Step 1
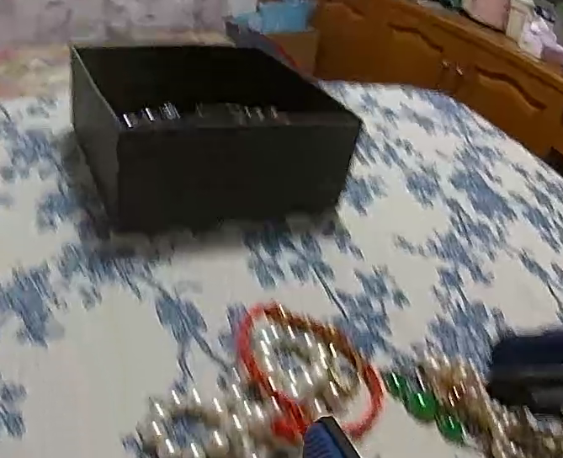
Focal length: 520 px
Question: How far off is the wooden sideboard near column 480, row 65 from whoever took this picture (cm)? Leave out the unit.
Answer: 145.6

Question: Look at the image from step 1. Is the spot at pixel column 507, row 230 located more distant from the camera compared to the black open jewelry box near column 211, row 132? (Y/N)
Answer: Y.

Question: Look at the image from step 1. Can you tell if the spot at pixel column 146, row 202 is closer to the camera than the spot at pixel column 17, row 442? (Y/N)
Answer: N.

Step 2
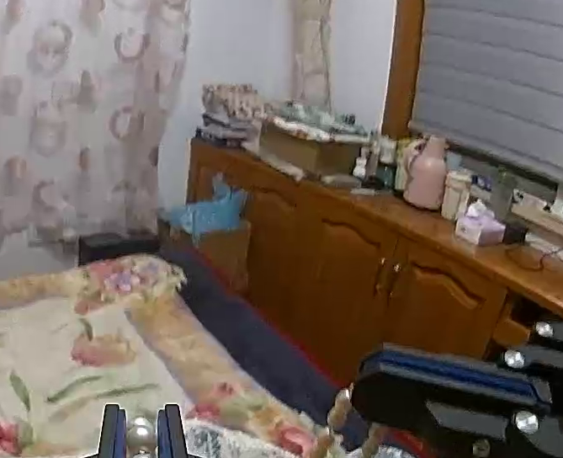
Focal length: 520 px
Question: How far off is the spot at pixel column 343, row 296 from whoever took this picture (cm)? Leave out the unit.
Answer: 175.4

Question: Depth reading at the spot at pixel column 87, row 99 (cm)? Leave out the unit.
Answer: 192.9

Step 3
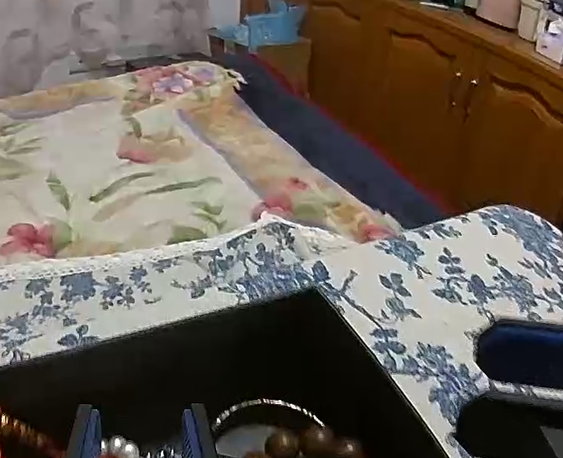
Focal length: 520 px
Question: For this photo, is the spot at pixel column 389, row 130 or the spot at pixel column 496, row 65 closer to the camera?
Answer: spot at pixel column 496, row 65

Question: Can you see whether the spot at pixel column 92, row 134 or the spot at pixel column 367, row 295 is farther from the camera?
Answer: spot at pixel column 92, row 134

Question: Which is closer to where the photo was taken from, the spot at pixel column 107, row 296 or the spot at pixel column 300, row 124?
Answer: spot at pixel column 107, row 296

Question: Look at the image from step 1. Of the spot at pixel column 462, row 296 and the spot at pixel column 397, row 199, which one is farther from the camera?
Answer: spot at pixel column 397, row 199

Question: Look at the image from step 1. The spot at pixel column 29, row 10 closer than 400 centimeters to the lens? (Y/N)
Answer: Y.

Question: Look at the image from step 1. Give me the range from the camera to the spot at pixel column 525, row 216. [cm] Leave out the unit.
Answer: 36.2

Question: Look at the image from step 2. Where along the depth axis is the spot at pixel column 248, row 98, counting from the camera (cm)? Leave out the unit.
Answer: 228.0

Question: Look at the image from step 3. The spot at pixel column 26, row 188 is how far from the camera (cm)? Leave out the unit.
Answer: 81.6

